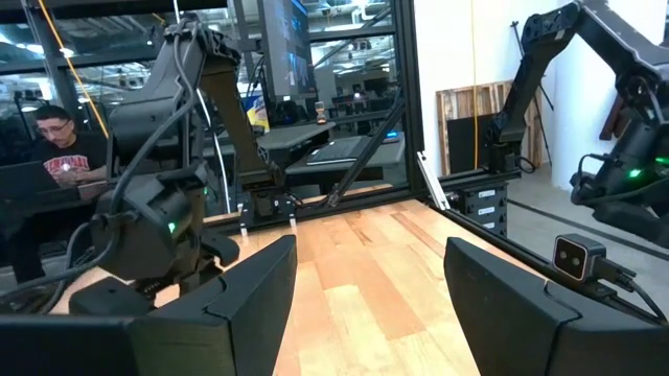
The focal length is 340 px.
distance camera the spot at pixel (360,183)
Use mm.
1026 millimetres

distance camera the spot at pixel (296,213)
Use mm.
790 millimetres

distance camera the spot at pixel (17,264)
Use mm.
2029 millimetres

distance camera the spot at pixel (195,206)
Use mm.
326 millimetres

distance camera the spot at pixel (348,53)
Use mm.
3457 millimetres

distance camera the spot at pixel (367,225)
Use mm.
711 millimetres

